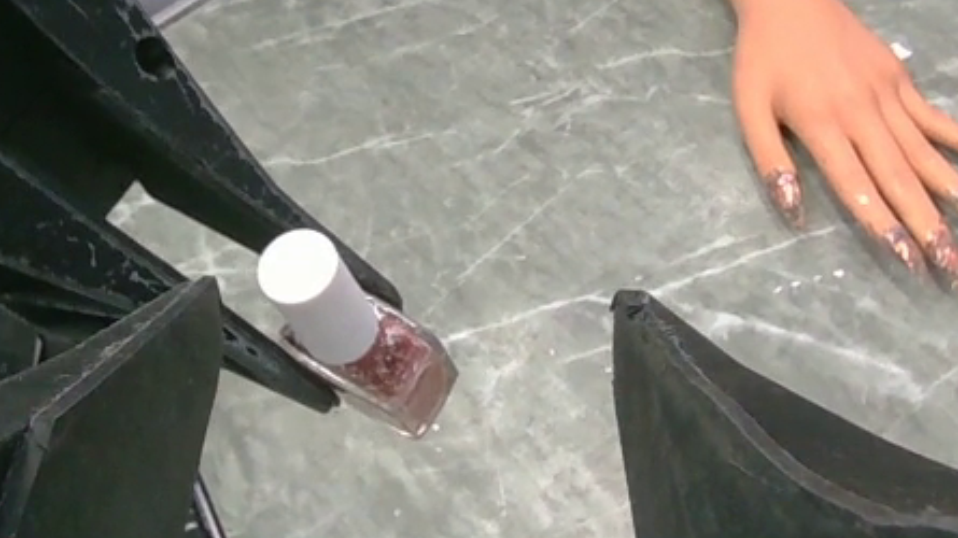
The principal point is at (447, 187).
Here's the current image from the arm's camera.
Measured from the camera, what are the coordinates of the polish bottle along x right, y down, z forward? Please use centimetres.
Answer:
(-1.8, 3.1, 19.1)
